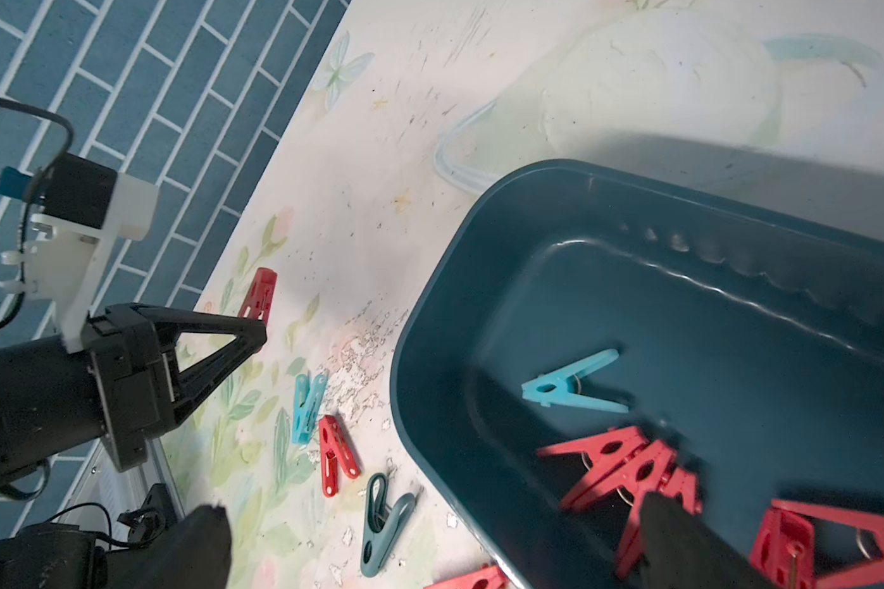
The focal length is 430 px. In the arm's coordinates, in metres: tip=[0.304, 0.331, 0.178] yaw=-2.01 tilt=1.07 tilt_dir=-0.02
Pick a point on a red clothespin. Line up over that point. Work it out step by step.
Red clothespin: pixel (481, 586)
Where the gripper would land: (618, 512)
Error right in the image ~ -0.080 m
Error up in the image ~ -0.035 m
Image right, in the arm's axes = (cos(yaw), sin(yaw)) = (cos(-2.01), sin(-2.01)) = (-0.425, -0.905)
Image up, in the arm's axes = (-sin(yaw), cos(yaw)) = (0.905, -0.425)
Move = error right * image right + error up * image up = -0.080 * (-0.425, -0.905) + (-0.035) * (0.905, -0.425) = (0.002, 0.087) m
New position = tip + move = (0.304, 0.331) + (0.002, 0.087) = (0.306, 0.418) m
Distance to move = sqrt(0.002**2 + 0.087**2) = 0.087 m
Lined up to begin with (within 0.02 m)? 0.087 >= 0.02, so no
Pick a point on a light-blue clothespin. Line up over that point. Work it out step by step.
Light-blue clothespin: pixel (309, 393)
Where the gripper would land: (618, 512)
Error right in the image ~ -0.241 m
Error up in the image ~ 0.081 m
Image right, in the arm's axes = (cos(yaw), sin(yaw)) = (cos(-2.01), sin(-2.01)) = (-0.425, -0.905)
Image up, in the arm's axes = (-sin(yaw), cos(yaw)) = (0.905, -0.425)
Move = error right * image right + error up * image up = -0.241 * (-0.425, -0.905) + 0.081 * (0.905, -0.425) = (0.176, 0.184) m
New position = tip + move = (0.304, 0.331) + (0.176, 0.184) = (0.480, 0.515) m
Distance to move = sqrt(0.176**2 + 0.184**2) = 0.255 m
Lined up to begin with (within 0.02 m)? 0.255 >= 0.02, so no
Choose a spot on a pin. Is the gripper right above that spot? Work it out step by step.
Pin: pixel (385, 520)
Where the gripper would land: (618, 512)
Error right in the image ~ -0.152 m
Error up in the image ~ -0.007 m
Image right, in the arm's axes = (cos(yaw), sin(yaw)) = (cos(-2.01), sin(-2.01)) = (-0.425, -0.905)
Image up, in the arm's axes = (-sin(yaw), cos(yaw)) = (0.905, -0.425)
Move = error right * image right + error up * image up = -0.152 * (-0.425, -0.905) + (-0.007) * (0.905, -0.425) = (0.058, 0.141) m
New position = tip + move = (0.304, 0.331) + (0.058, 0.141) = (0.362, 0.472) m
Distance to move = sqrt(0.058**2 + 0.141**2) = 0.152 m
Lined up (within 0.02 m)? 0.152 >= 0.02, so no
